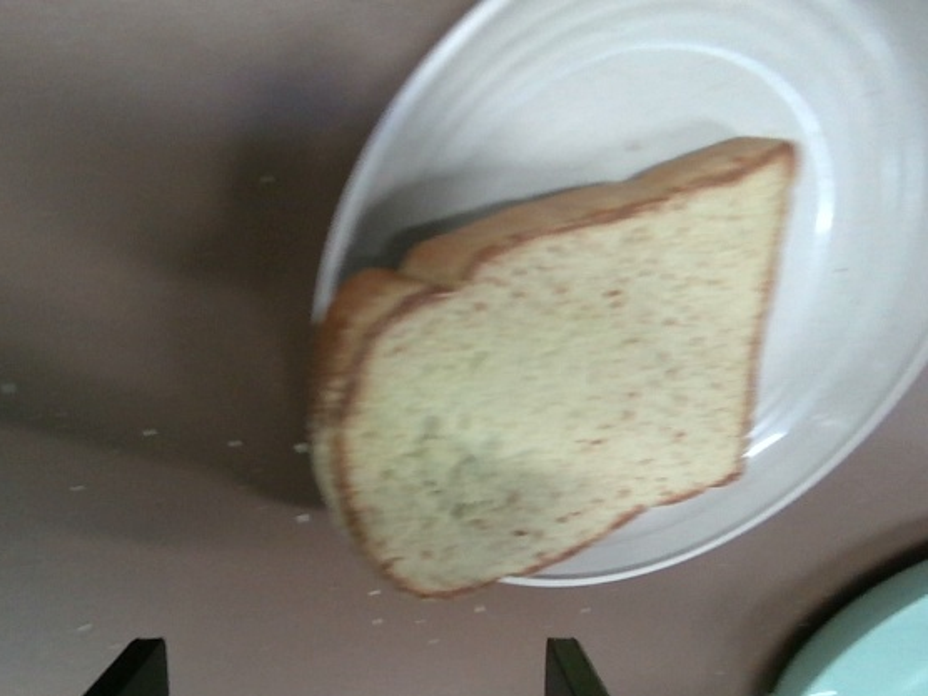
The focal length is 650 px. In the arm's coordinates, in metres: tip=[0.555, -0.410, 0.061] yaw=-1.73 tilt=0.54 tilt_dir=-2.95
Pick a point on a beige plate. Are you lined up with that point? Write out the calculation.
Beige plate: at (528, 69)
Going straight down, the gripper lands at: (326, 482)
Error right in the image ≈ 0.056 m
Error up in the image ≈ 0.123 m
Image right, in the arm's axes = (cos(yaw), sin(yaw)) = (cos(-1.73), sin(-1.73)) = (-0.159, -0.987)
Image up, in the arm's axes = (-sin(yaw), cos(yaw)) = (0.987, -0.159)
Move = error right · image right + error up · image up = 0.056 · (-0.159, -0.987) + 0.123 · (0.987, -0.159) = (0.112, -0.075) m
Goal = tip + move = (0.555, -0.410) + (0.112, -0.075) = (0.667, -0.485) m
Distance to move = √(0.112² + (-0.075)²) = 0.135 m
Lined up (within 0.02 m)? 0.135 ≥ 0.02, so no
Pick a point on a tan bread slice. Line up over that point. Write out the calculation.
Tan bread slice: at (578, 366)
Going straight down, the gripper lands at: (326, 482)
Error right in the image ≈ 0.067 m
Error up in the image ≈ 0.054 m
Image right, in the arm's axes = (cos(yaw), sin(yaw)) = (cos(-1.73), sin(-1.73)) = (-0.159, -0.987)
Image up, in the arm's axes = (-sin(yaw), cos(yaw)) = (0.987, -0.159)
Move = error right · image right + error up · image up = 0.067 · (-0.159, -0.987) + 0.054 · (0.987, -0.159) = (0.043, -0.075) m
Goal = tip + move = (0.555, -0.410) + (0.043, -0.075) = (0.598, -0.485) m
Distance to move = √(0.043² + (-0.075)²) = 0.086 m
Already lined up (within 0.02 m)? 0.086 ≥ 0.02, so no
